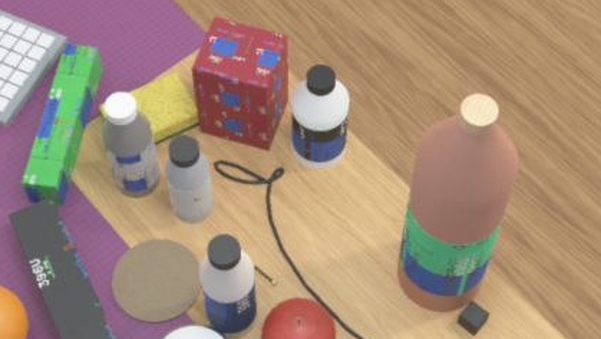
**Question:** what's the real distance the block located at (472, 318) to the spot at (369, 127)
**Answer:** 126.8cm

**Question:** Distance from the bottle located at (319, 118) to the spot at (258, 48)?
**Answer:** 9.6cm

**Question:** From the camera, how far is the block located at (472, 318)?
**Answer:** 114.3cm

**Question:** Which sits closer to the camera, the spot at (297, 62) or the spot at (27, 62), in this frame?
**Answer:** the spot at (27, 62)

**Question:** Is the box located at (241, 82) at a shallower depth than the spot at (369, 127)? Write 1 for yes and 0 for no.
**Answer:** 1

